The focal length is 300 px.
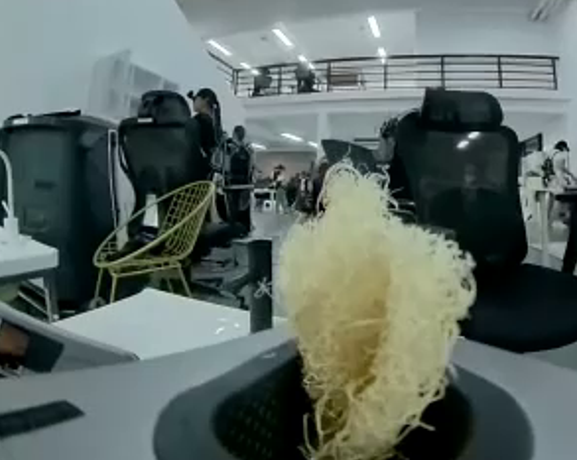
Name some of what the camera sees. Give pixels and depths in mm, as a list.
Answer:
- black office chair (469, 168): 921 mm

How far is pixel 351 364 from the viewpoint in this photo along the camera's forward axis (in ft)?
0.255

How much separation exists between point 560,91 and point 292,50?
5.781 metres

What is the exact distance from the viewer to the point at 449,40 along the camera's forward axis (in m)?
4.386

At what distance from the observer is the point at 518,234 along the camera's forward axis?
86.6 centimetres

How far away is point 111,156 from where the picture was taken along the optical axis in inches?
60.56

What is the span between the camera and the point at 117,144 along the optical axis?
5.129 ft

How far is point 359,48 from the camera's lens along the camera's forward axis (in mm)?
5366

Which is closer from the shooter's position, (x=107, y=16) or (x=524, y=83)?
(x=107, y=16)

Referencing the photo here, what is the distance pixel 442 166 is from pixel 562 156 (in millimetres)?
4712

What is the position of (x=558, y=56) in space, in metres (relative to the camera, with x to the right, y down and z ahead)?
(4.926, -3.123, 3.431)

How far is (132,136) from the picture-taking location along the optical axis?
4.615ft

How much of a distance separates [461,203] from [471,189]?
0.068 meters

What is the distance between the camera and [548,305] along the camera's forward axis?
1.851 ft

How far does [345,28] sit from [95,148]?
228.66 inches

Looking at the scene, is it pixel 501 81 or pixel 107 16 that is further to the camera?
pixel 501 81

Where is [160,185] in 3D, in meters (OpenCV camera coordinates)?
(-0.628, -0.199, 1.440)
